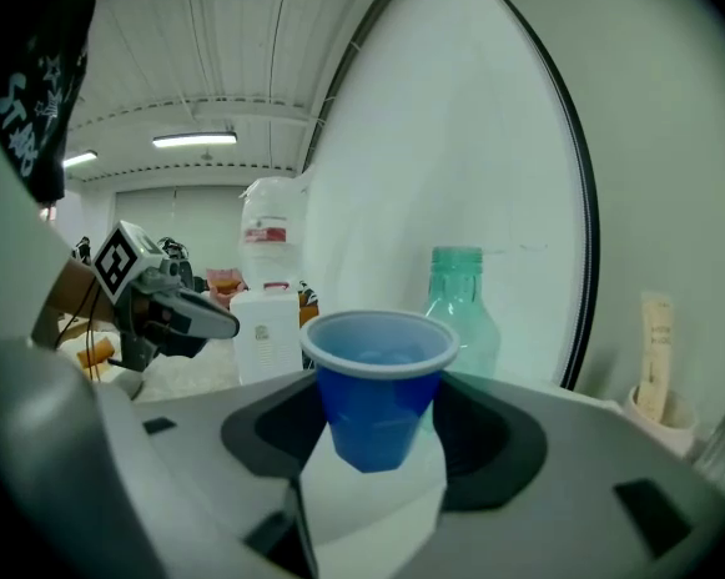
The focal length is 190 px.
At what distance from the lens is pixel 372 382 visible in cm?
7.4

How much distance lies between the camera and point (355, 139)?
87.4cm

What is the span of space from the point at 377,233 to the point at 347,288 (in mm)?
419

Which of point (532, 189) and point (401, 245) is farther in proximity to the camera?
point (401, 245)

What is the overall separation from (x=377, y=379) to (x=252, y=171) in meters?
4.48

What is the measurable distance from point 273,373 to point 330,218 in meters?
1.10

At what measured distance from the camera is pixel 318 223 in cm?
183.9

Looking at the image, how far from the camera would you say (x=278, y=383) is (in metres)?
0.09

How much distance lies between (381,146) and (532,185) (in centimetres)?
60.3

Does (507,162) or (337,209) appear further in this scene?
(337,209)

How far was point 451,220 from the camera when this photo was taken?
35.7cm

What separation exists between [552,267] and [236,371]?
2.10 metres

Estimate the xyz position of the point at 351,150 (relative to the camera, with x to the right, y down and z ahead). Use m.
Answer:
(-0.076, -0.795, 0.924)

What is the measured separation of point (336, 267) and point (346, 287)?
0.23 metres

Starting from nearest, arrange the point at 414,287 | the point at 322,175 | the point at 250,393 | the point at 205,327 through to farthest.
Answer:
the point at 250,393 → the point at 205,327 → the point at 414,287 → the point at 322,175

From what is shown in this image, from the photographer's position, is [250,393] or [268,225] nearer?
[250,393]

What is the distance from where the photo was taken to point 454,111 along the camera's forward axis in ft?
0.96

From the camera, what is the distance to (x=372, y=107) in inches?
26.11

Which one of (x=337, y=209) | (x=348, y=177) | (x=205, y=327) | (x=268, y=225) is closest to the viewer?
(x=205, y=327)

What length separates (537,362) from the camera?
0.21m

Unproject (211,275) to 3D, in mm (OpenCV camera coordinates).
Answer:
(-2766, -227, 2977)

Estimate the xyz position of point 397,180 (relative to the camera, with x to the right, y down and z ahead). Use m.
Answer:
(0.106, -0.343, 0.531)

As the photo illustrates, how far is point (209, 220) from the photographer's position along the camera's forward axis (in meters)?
3.08
